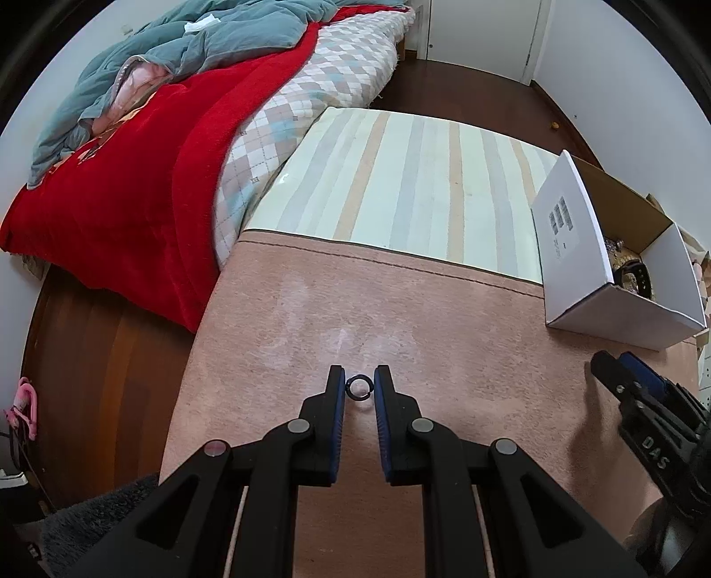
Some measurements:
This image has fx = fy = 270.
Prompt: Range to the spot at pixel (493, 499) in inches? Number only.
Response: 2.0

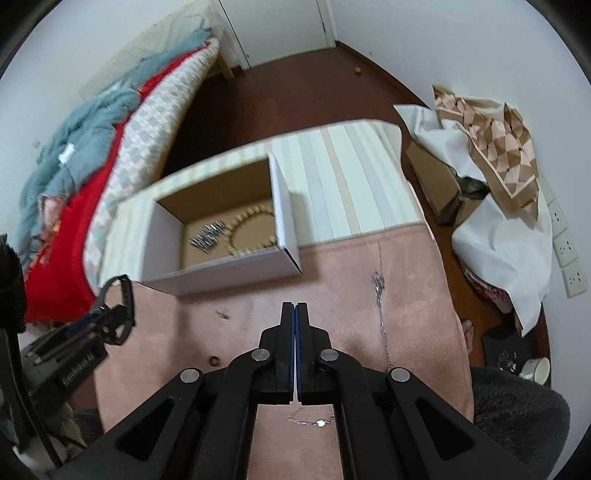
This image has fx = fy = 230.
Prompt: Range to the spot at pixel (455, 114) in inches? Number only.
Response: 20.4

